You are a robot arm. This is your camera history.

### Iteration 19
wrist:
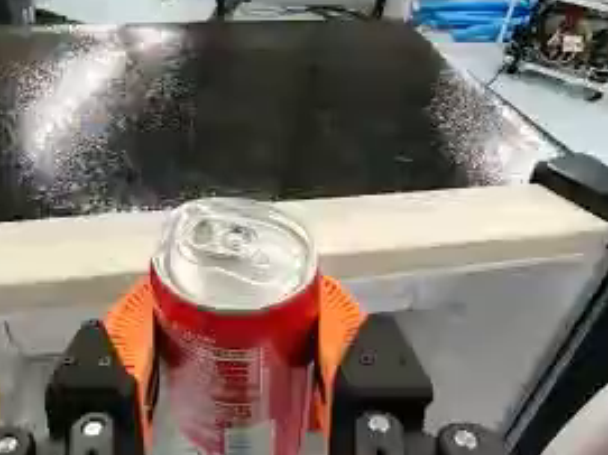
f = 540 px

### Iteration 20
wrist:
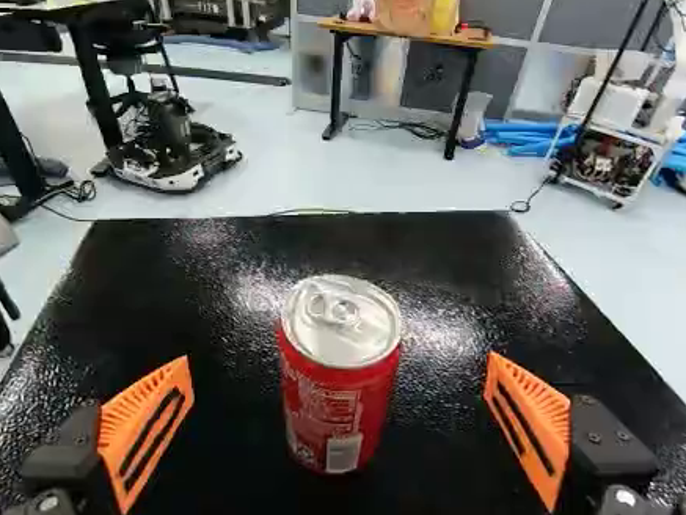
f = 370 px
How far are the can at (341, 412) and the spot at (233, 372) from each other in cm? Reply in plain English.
roughly 11.0 centimeters
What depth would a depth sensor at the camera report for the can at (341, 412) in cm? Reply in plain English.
About 17.2 centimeters.
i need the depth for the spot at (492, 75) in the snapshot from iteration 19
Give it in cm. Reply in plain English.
Its depth is about 275.8 centimeters.
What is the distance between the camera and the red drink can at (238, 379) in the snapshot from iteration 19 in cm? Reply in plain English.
Close to 17.0 centimeters.
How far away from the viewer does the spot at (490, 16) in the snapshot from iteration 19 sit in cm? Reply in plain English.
Looks like 311.8 centimeters.
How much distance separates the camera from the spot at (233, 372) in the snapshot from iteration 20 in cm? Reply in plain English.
That's 25.2 centimeters.
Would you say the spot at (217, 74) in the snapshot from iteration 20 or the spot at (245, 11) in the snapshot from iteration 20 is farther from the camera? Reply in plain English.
My answer is the spot at (245, 11) in the snapshot from iteration 20.
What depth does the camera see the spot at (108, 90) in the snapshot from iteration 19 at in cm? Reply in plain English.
Depth: 41.5 centimeters.
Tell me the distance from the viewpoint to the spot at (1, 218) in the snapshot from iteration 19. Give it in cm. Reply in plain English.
About 27.9 centimeters.
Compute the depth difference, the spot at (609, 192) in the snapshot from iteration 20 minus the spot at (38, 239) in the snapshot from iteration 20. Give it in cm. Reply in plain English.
That's about 69.9 centimeters.
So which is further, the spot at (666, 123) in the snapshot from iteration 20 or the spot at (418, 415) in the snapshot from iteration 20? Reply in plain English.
Probably the spot at (666, 123) in the snapshot from iteration 20.
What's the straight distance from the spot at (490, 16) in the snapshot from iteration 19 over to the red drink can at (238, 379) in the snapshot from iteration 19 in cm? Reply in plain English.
I get 336.4 centimeters.
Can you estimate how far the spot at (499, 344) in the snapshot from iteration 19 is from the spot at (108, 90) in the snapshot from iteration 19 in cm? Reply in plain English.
That's roughly 36.8 centimeters.
